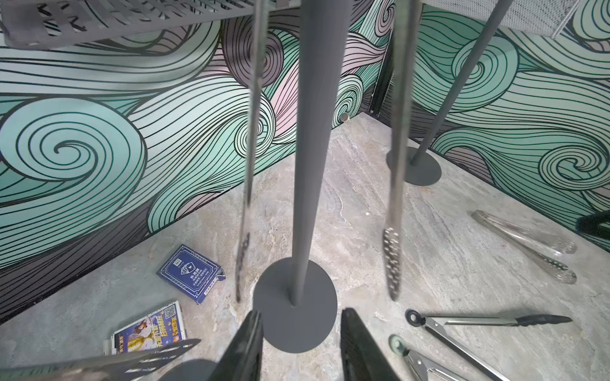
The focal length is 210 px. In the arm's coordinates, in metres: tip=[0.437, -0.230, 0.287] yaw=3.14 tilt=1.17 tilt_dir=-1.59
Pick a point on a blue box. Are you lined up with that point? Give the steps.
Blue box: pixel (187, 270)
Where the gripper would land, going straight down: (296, 366)
Offset right in the picture ≈ -0.188 m
Offset up in the picture ≈ 0.122 m
Picture right, in the arm's axes = (cos(yaw), sin(yaw)) = (cos(3.14), sin(3.14)) = (-1.000, 0.002)
Picture up, in the arm's axes = (-sin(yaw), cos(yaw)) = (-0.002, -1.000)
Move = offset right · picture right + offset up · picture up = -0.188 · (-1.000, 0.002) + 0.122 · (-0.002, -1.000) = (0.188, -0.122) m
Goal = tip + move = (0.437, -0.230) + (0.188, -0.122) = (0.625, -0.352) m
Length of the move = √(0.188² + (-0.122)²) = 0.224 m
Lined up (within 0.02 m)? 0.224 ≥ 0.02, so no
